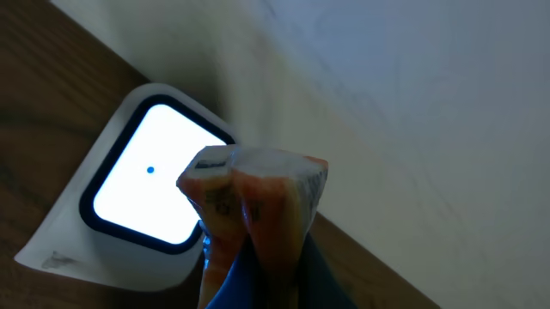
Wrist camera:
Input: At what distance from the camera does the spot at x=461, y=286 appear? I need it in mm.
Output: 503 mm
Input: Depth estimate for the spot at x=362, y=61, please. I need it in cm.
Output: 19.7 cm
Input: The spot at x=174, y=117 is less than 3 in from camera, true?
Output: No
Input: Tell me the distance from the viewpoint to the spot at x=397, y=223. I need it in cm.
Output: 37.5 cm
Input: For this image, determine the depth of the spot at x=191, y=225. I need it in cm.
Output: 17.8 cm
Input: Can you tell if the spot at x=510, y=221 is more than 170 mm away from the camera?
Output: Yes
